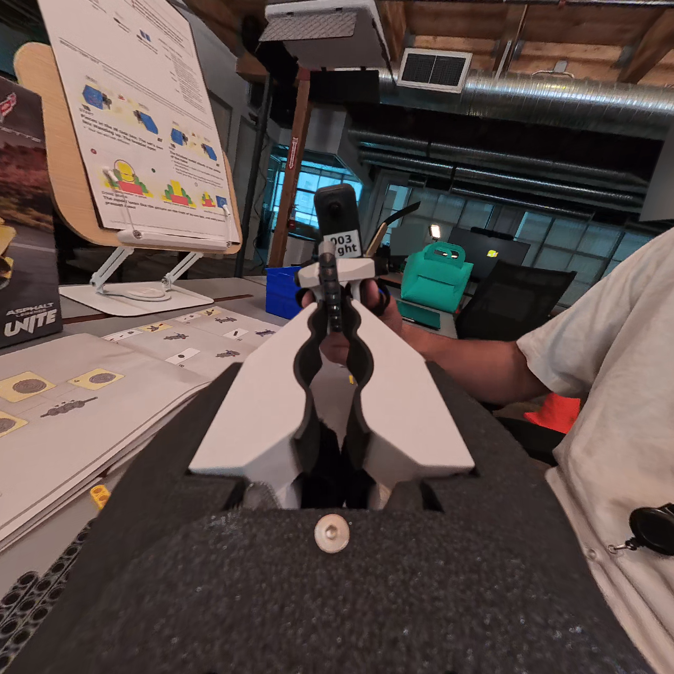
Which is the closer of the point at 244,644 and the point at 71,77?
the point at 244,644

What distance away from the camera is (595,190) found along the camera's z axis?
489.9 cm

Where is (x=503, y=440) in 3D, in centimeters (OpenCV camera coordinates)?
(4.2, 2.6, 7.0)

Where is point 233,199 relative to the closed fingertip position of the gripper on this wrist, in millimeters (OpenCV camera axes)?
(-231, -291, 478)

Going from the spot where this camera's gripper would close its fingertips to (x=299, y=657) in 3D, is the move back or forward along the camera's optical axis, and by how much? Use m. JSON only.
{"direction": "back", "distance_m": 0.115}

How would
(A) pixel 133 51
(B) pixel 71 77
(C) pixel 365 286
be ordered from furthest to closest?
1. (A) pixel 133 51
2. (B) pixel 71 77
3. (C) pixel 365 286

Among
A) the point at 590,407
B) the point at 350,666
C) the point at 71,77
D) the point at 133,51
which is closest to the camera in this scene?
the point at 350,666

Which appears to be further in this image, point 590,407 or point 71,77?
point 71,77

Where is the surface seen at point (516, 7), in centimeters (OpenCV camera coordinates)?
(156.0, -285.9, 245.1)

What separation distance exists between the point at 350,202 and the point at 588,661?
1.053 feet

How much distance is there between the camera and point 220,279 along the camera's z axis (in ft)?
2.88

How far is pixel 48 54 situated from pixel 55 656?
59.0 centimetres

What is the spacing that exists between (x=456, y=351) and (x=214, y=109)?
5.70m

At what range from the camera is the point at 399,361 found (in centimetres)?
9.7

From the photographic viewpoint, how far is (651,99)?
8.304ft

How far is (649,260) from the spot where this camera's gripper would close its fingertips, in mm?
398

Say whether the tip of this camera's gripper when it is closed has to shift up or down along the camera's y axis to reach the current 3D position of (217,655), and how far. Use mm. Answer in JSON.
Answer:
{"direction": "down", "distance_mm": 57}

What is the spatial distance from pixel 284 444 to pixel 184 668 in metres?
0.04

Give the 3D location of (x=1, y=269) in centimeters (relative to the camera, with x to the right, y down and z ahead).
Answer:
(-34.5, -6.9, 29.2)

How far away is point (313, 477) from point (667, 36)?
4.31 meters

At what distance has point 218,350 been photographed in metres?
0.42

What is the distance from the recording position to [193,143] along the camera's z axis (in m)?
0.54

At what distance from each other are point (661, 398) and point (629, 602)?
170 millimetres

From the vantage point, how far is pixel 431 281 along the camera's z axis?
142.9 centimetres

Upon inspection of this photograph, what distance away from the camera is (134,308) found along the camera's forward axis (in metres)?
0.49

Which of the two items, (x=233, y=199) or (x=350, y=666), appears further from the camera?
(x=233, y=199)

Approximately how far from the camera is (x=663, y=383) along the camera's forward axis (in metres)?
0.26
